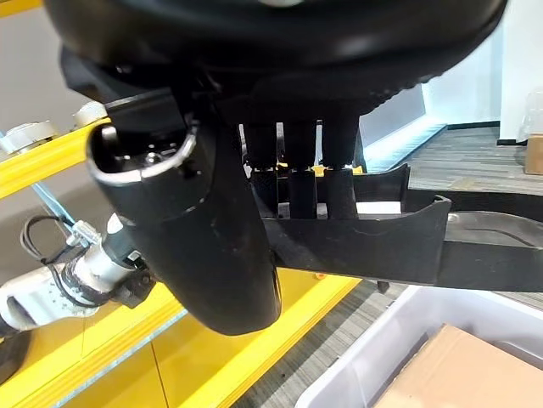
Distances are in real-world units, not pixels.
Pixel (342, 26) and pixel (204, 85) sit about 0.029 m from each other.
As far as I can tell, pixel (439, 261) is 0.089 m from the camera.
The distance between the lens and pixel (228, 100) is 0.061 m.
Seen from the camera, pixel (342, 26) lies at a depth of 0.042 m.
Seen from the camera, of pixel (67, 275) and pixel (204, 85) the further one is pixel (67, 275).
Pixel (217, 110) appears at a camera distance of 0.062 m.
The camera is separated from pixel (265, 254) by 0.079 m.
Measured in 3D, the distance from pixel (67, 275) to pixel (228, 100) is 0.303 m.
